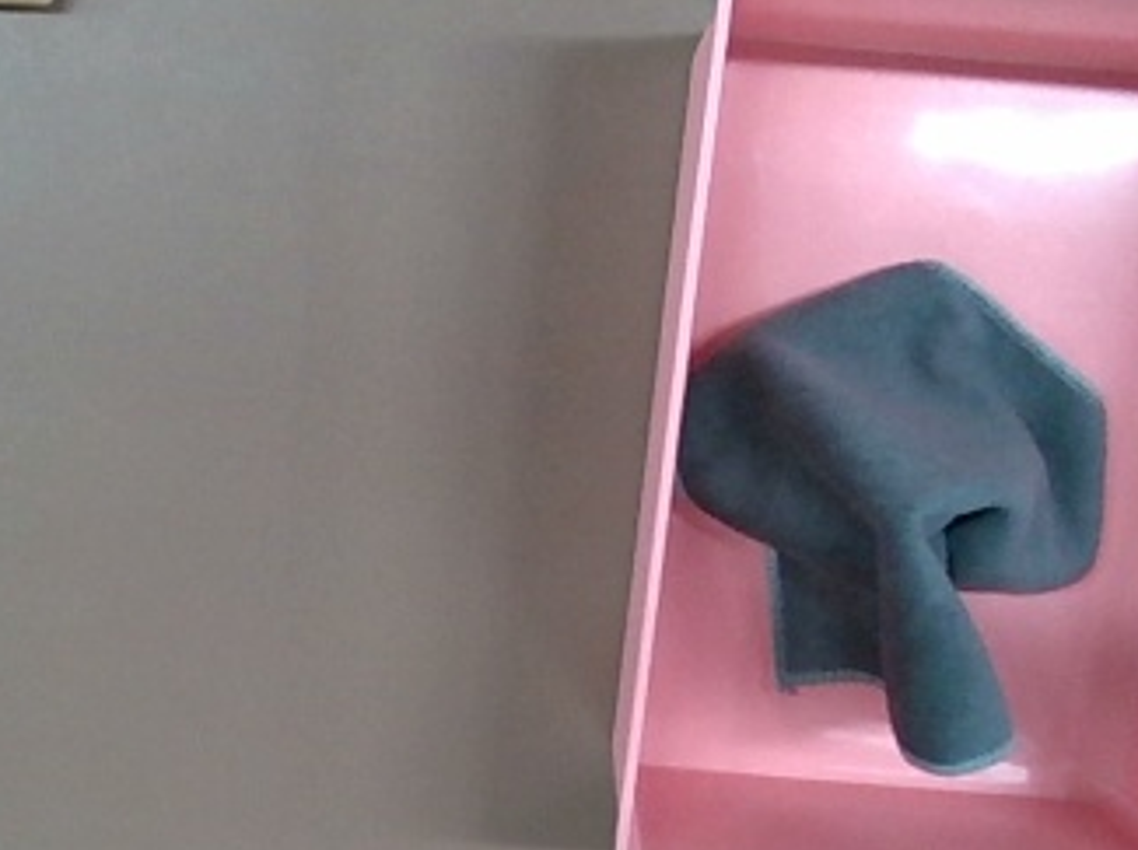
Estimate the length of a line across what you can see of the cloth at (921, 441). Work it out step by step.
Physical size ≈ 17.1 cm
Edge pixels: (780, 679), (1000, 310)
Size in pixels = sqrt((1000 - 780)^2 + (679 - 310)^2) = 430 px
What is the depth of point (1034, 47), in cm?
49.3
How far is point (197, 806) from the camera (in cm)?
60.2
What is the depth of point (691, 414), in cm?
53.8
